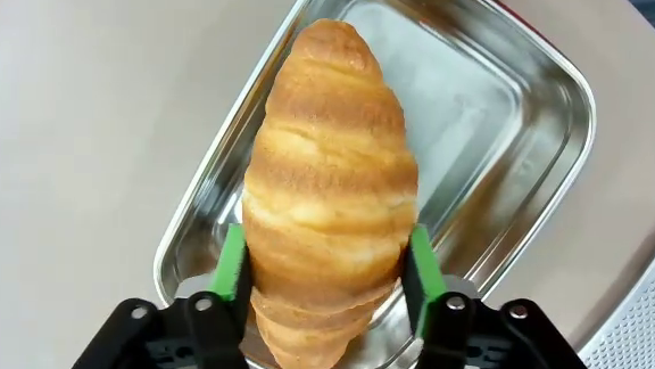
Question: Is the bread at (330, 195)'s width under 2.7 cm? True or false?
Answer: False.

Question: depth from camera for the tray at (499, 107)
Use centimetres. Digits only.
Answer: 19.1

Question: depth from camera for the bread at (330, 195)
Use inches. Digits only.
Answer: 4.6

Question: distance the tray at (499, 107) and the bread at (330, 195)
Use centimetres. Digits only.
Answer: 11.6

